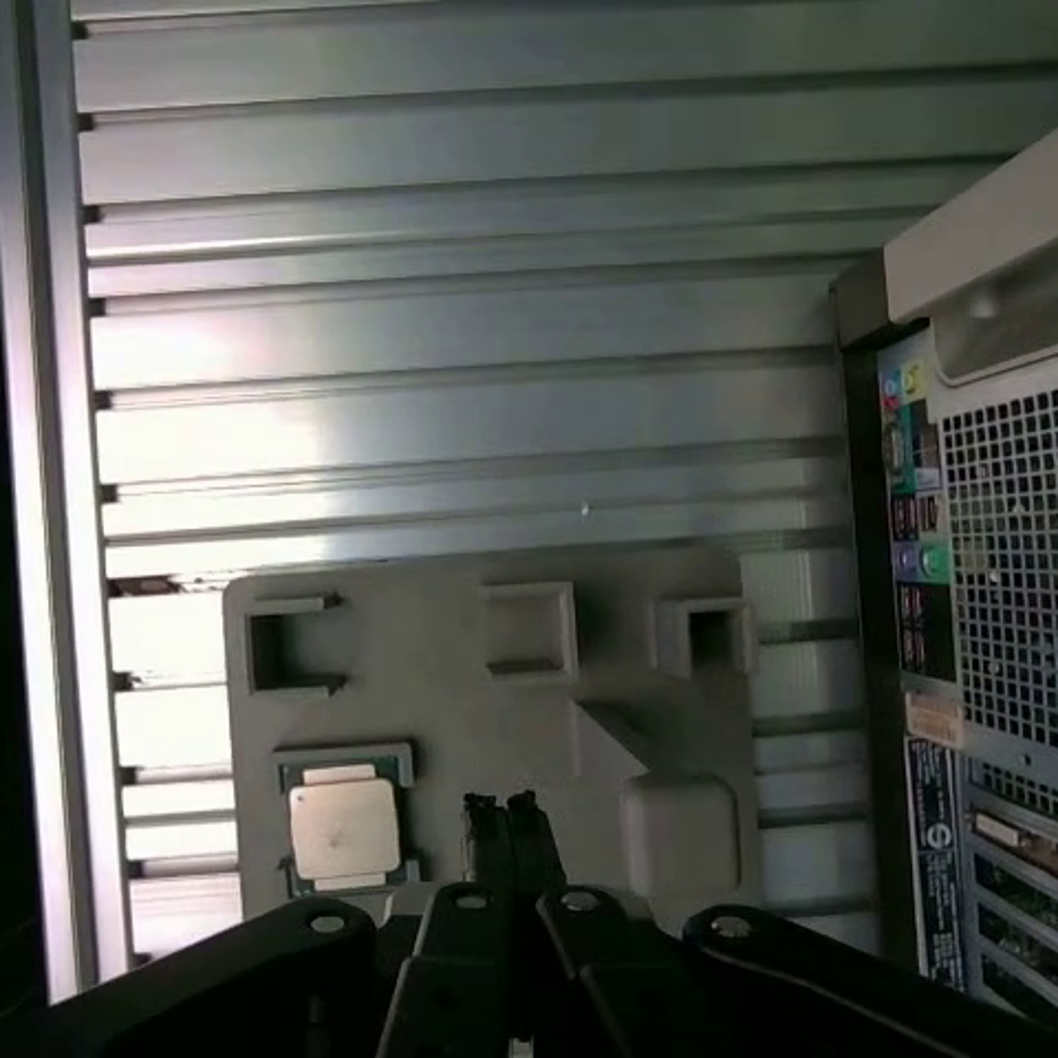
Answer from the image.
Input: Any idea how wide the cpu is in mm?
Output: 43 mm.
